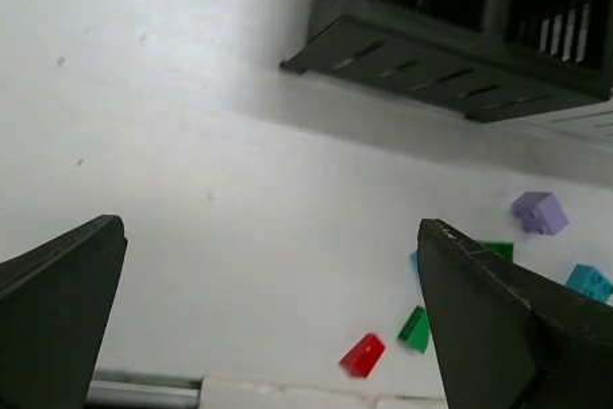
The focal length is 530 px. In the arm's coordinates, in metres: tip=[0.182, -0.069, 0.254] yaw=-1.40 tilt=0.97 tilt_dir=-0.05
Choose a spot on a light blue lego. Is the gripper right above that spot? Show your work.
Light blue lego: pixel (586, 280)
Going straight down, the gripper lands at: (174, 208)
Error right in the picture ≈ 0.356 m
Error up in the picture ≈ -0.063 m
Picture right, in the arm's axes = (cos(yaw), sin(yaw)) = (cos(-1.40), sin(-1.40)) = (0.170, -0.985)
Picture up, in the arm's axes = (-sin(yaw), cos(yaw)) = (0.985, 0.170)
Move = error right × picture right + error up × picture up = 0.356 × (0.170, -0.985) + (-0.063) × (0.985, 0.170) = (-0.002, -0.361) m
Target = tip + move = (0.182, -0.069) + (-0.002, -0.361) = (0.180, -0.430) m
Distance to move = √((-0.002)² + (-0.361)²) = 0.361 m
Lined up (within 0.02 m)? 0.361 ≥ 0.02, so no
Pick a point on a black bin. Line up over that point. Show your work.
Black bin: pixel (466, 2)
Going straight down, the gripper lands at: (174, 208)
Error right in the picture ≈ 0.170 m
Error up in the picture ≈ 0.135 m
Picture right, in the arm's axes = (cos(yaw), sin(yaw)) = (cos(-1.40), sin(-1.40)) = (0.170, -0.985)
Picture up, in the arm's axes = (-sin(yaw), cos(yaw)) = (0.985, 0.170)
Move = error right × picture right + error up × picture up = 0.170 × (0.170, -0.985) + 0.135 × (0.985, 0.170) = (0.162, -0.145) m
Target = tip + move = (0.182, -0.069) + (0.162, -0.145) = (0.344, -0.214) m
Distance to move = √(0.162² + (-0.145)²) = 0.217 m
Already lined up (within 0.02 m)? 0.217 ≥ 0.02, so no
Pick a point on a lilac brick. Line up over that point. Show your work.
Lilac brick: pixel (538, 211)
Going straight down, the gripper lands at: (174, 208)
Error right in the picture ≈ 0.294 m
Error up in the picture ≈ -0.002 m
Picture right, in the arm's axes = (cos(yaw), sin(yaw)) = (cos(-1.40), sin(-1.40)) = (0.170, -0.985)
Picture up, in the arm's axes = (-sin(yaw), cos(yaw)) = (0.985, 0.170)
Move = error right × picture right + error up × picture up = 0.294 × (0.170, -0.985) + (-0.002) × (0.985, 0.170) = (0.048, -0.290) m
Target = tip + move = (0.182, -0.069) + (0.048, -0.290) = (0.230, -0.359) m
Distance to move = √(0.048² + (-0.290)²) = 0.294 m
Already lined up (within 0.02 m)? 0.294 ≥ 0.02, so no
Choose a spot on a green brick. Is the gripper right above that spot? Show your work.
Green brick: pixel (412, 336)
Going straight down, the gripper lands at: (174, 208)
Error right in the picture ≈ 0.187 m
Error up in the picture ≈ -0.102 m
Picture right, in the arm's axes = (cos(yaw), sin(yaw)) = (cos(-1.40), sin(-1.40)) = (0.170, -0.985)
Picture up, in the arm's axes = (-sin(yaw), cos(yaw)) = (0.985, 0.170)
Move = error right × picture right + error up × picture up = 0.187 × (0.170, -0.985) + (-0.102) × (0.985, 0.170) = (-0.069, -0.202) m
Target = tip + move = (0.182, -0.069) + (-0.069, -0.202) = (0.113, -0.271) m
Distance to move = √((-0.069)² + (-0.202)²) = 0.213 m
Lined up (within 0.02 m)? 0.213 ≥ 0.02, so no
